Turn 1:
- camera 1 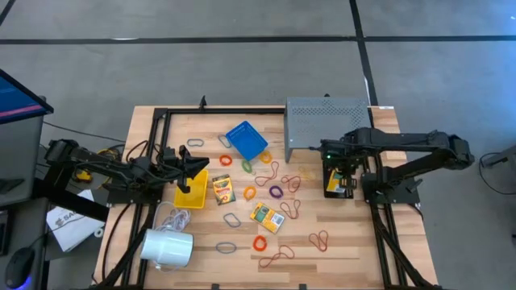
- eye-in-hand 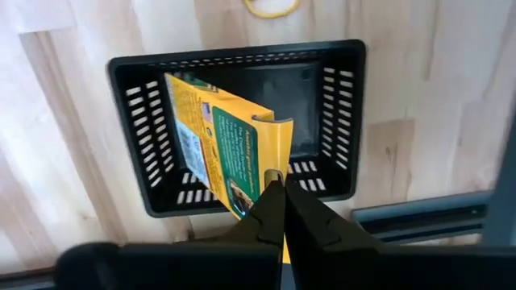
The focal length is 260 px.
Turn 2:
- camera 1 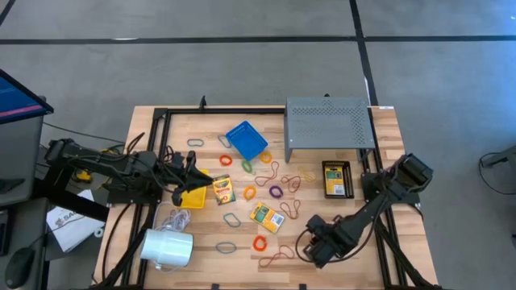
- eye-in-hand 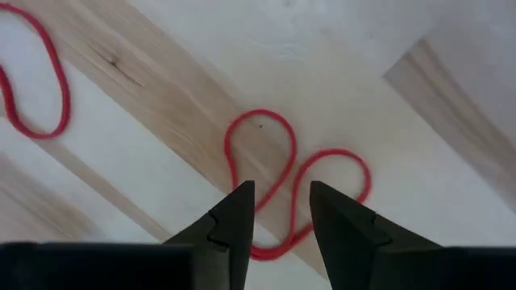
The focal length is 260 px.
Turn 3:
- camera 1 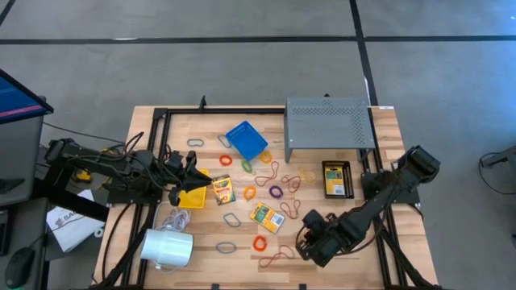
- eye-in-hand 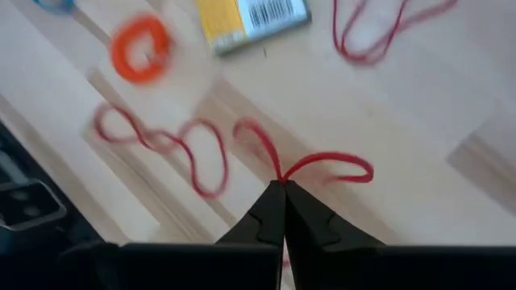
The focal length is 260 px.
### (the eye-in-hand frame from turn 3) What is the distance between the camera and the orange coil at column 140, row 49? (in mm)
It's roughly 215 millimetres from the lens.

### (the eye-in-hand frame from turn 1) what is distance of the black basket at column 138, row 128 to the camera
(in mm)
About 176 millimetres from the camera.

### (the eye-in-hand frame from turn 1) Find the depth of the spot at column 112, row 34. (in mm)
About 193 millimetres.

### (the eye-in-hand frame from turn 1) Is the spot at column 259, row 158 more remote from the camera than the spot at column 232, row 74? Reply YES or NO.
NO

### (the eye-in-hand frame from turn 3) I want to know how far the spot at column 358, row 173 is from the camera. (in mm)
Around 173 millimetres.

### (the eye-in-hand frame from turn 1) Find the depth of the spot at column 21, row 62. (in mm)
Somewhere near 196 millimetres.

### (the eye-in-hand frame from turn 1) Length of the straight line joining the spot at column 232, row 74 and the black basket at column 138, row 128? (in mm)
82 millimetres or so.

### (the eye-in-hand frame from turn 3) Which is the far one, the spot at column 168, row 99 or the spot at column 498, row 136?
The spot at column 168, row 99 sits farther back.

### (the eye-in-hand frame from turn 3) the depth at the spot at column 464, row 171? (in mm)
Depth: 157 millimetres.

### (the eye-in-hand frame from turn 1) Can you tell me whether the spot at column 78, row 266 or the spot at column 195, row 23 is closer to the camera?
The spot at column 78, row 266 is closest.

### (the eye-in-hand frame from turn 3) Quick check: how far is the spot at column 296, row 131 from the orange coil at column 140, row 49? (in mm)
It comes to 146 millimetres.

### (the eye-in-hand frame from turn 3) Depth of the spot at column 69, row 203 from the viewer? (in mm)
The depth is 237 millimetres.

